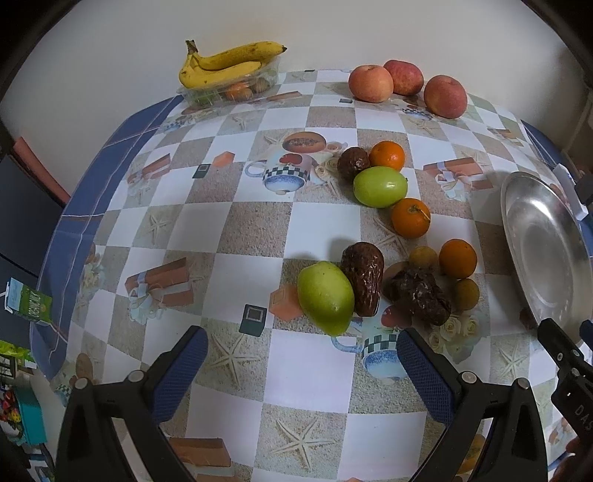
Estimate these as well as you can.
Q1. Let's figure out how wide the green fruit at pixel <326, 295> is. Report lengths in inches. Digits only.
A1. 1.4

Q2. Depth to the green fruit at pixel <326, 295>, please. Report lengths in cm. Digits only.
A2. 14.6

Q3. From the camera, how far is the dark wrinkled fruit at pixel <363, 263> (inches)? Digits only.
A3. 6.3

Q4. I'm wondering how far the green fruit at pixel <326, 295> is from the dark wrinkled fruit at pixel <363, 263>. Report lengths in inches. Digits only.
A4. 1.5

